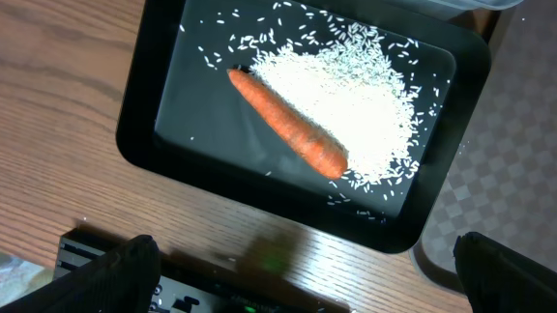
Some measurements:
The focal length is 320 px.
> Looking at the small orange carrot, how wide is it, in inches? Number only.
1.0
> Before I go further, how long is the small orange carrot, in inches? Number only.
5.3
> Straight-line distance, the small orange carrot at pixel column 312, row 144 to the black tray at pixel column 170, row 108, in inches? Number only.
5.6
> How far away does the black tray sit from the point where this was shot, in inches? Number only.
11.8
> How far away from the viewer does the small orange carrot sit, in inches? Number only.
10.5
